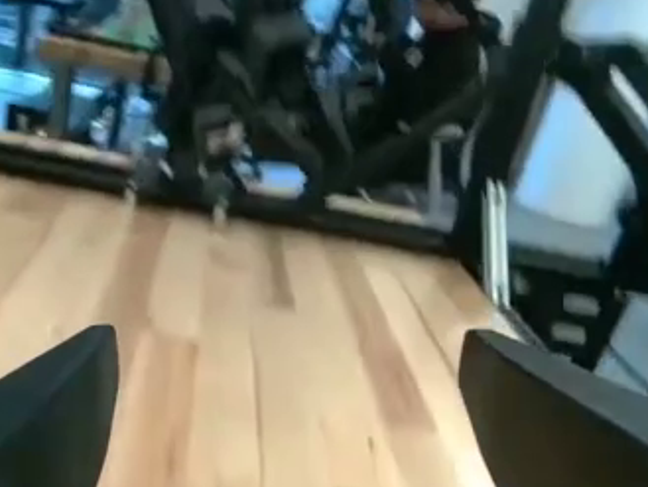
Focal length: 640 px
- From this vantage point, how far off is the point at 152,442? Use a full sentence.
- From where the picture was taken, the point at 152,442 is about 37.6 cm away.
- Which sits further from the lens, the point at 62,77 or the point at 495,373? Use a full sentence.
- Comparing the point at 62,77 and the point at 495,373, the more distant object is the point at 62,77.
- Need to know the nearer one: the point at 438,379 or the point at 286,231. Use a full sentence.
- The point at 438,379 and the point at 286,231 differ in depth, and the closer of them is the point at 438,379.
